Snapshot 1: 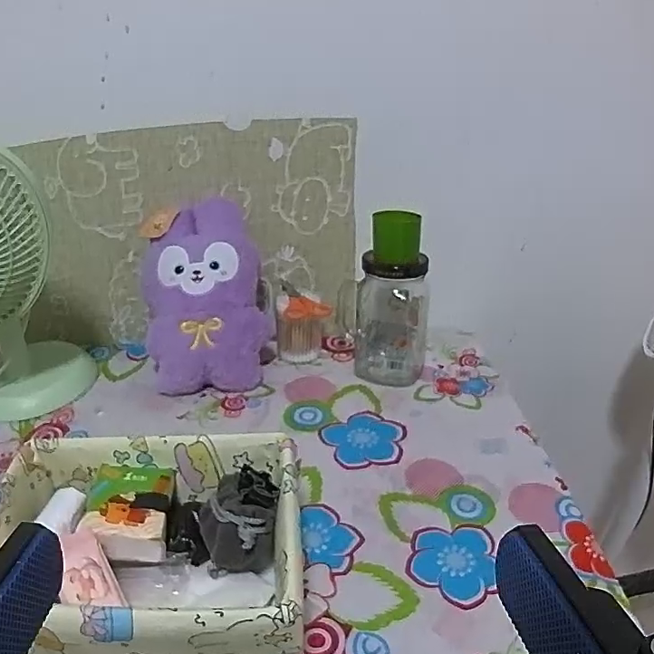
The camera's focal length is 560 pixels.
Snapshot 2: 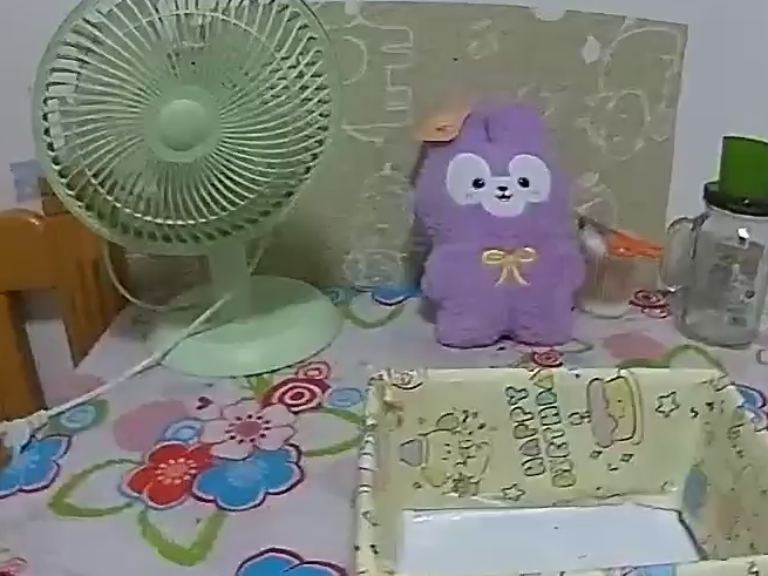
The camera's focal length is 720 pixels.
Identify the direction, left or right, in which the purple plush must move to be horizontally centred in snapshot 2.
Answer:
left
